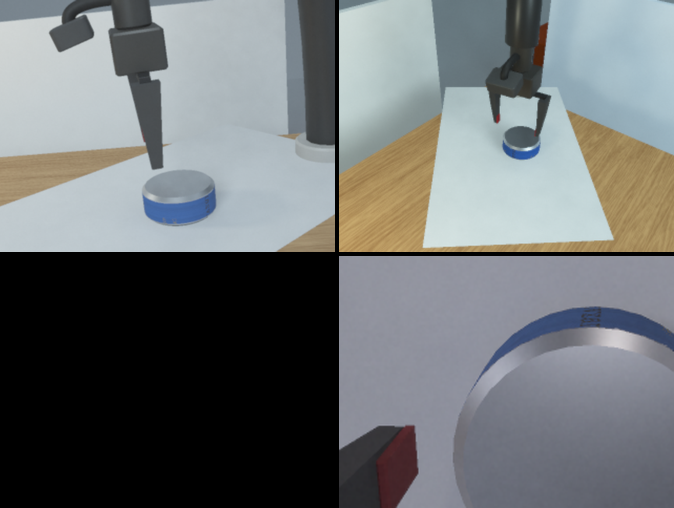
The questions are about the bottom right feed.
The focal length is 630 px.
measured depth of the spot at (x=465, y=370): 9 inches
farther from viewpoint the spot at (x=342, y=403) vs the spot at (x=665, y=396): the spot at (x=342, y=403)
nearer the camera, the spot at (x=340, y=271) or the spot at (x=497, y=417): the spot at (x=497, y=417)
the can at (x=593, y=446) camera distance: 7 inches
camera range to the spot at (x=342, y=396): 9 inches
